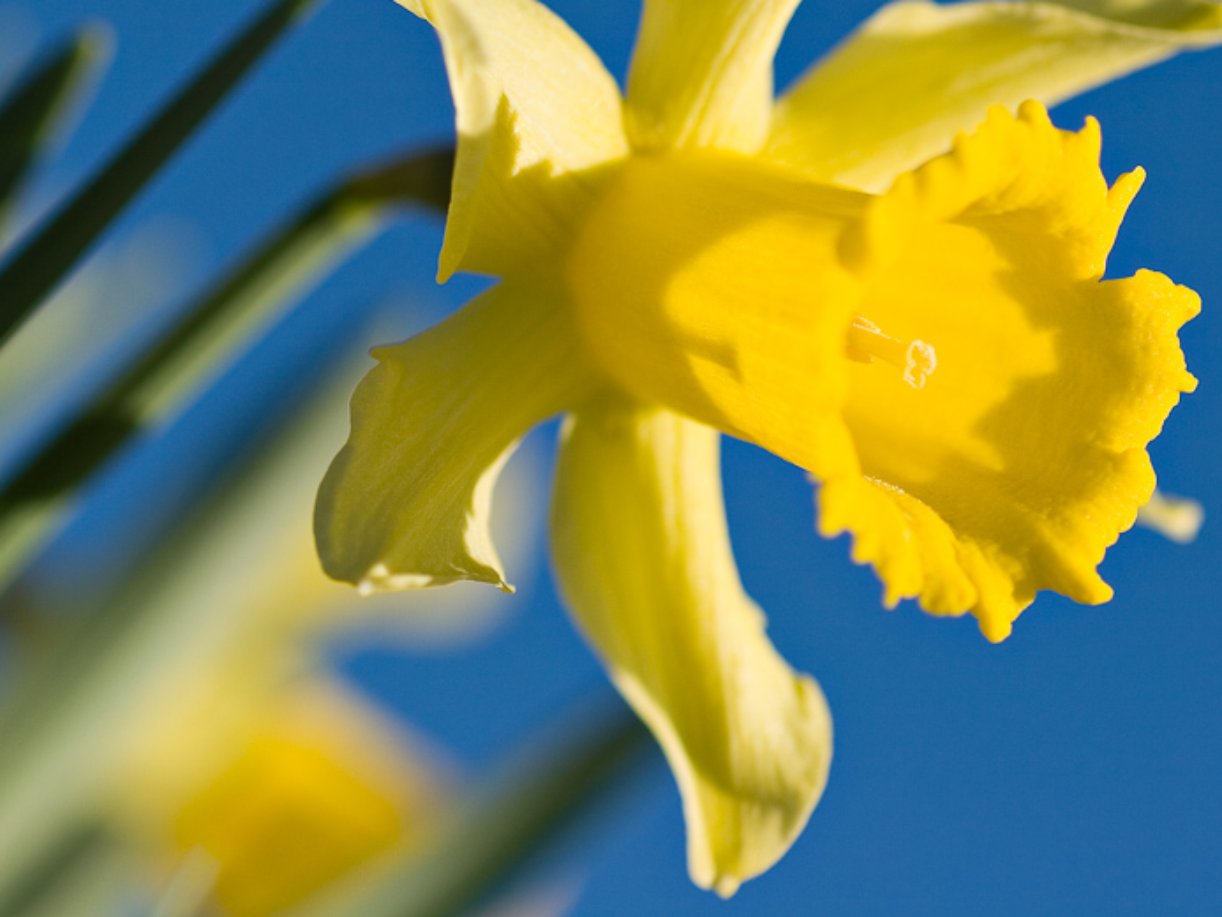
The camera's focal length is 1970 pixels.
> Compute the depth of the curved petal located at [686, 633] in camera coordinates. Roughly is fine.
The camera is 13 cm from the curved petal located at [686, 633].
